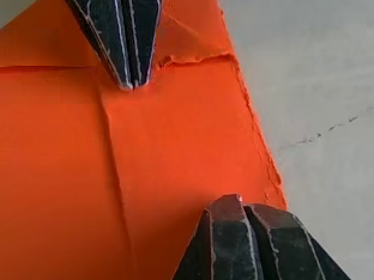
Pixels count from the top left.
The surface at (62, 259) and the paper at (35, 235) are 0.8 cm apart.
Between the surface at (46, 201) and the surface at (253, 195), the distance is 4.5 cm.
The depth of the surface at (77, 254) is 9.7 cm.
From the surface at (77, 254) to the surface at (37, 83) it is 4.3 cm.
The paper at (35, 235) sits 9.9 cm from the camera.
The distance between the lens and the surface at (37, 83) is 11.5 cm.
